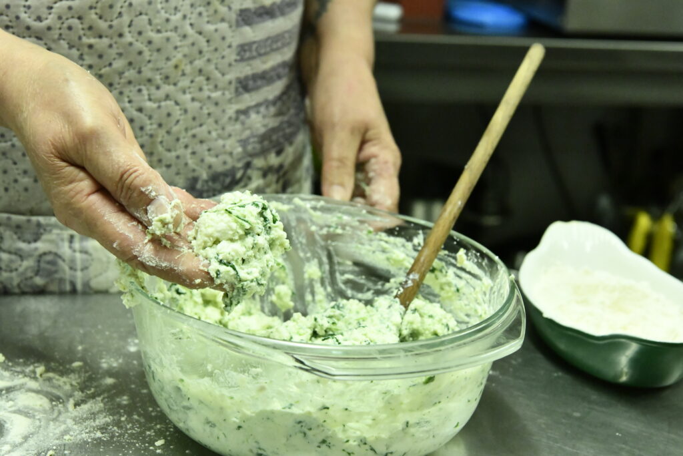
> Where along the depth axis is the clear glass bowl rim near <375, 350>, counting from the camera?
Roughly 24.3 inches.
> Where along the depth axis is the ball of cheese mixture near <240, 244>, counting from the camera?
Roughly 25.3 inches.
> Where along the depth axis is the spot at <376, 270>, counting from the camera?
Roughly 32.6 inches.
